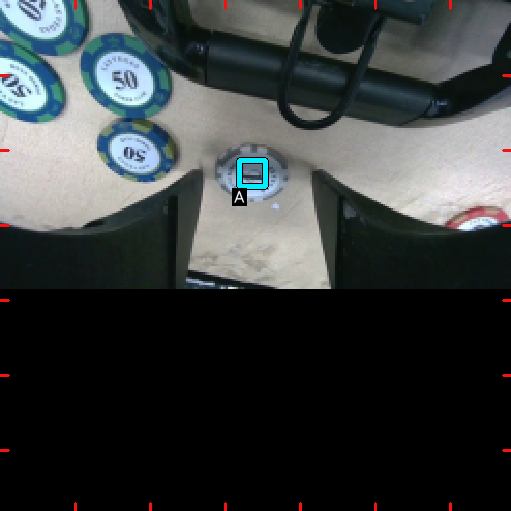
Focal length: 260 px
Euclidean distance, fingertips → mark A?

0.005 meters

